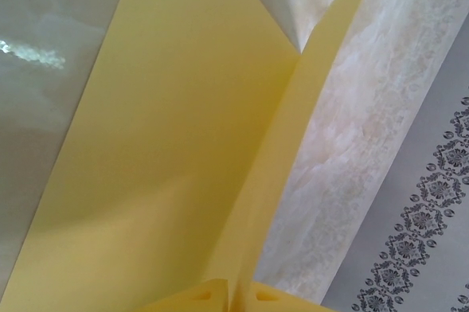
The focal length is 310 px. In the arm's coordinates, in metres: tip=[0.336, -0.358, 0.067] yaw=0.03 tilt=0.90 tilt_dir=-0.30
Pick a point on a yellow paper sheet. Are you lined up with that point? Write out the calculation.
Yellow paper sheet: pixel (163, 191)
Spot straight below the gripper: (135, 215)
Error right in the image ≈ 0.013 m
Error up in the image ≈ 0.003 m
Image right, in the arm's axes = (cos(yaw), sin(yaw)) = (cos(0.03), sin(0.03)) = (1.000, 0.030)
Image up, in the arm's axes = (-sin(yaw), cos(yaw)) = (-0.030, 1.000)
Move = error right × image right + error up × image up = 0.013 × (1.000, 0.030) + 0.003 × (-0.030, 1.000) = (0.013, 0.003) m
Goal = tip + move = (0.336, -0.358) + (0.013, 0.003) = (0.349, -0.355) m
Length of the move = √(0.013² + 0.003²) = 0.013 m
Lined up (within 0.02 m)? 0.013 < 0.02, so yes
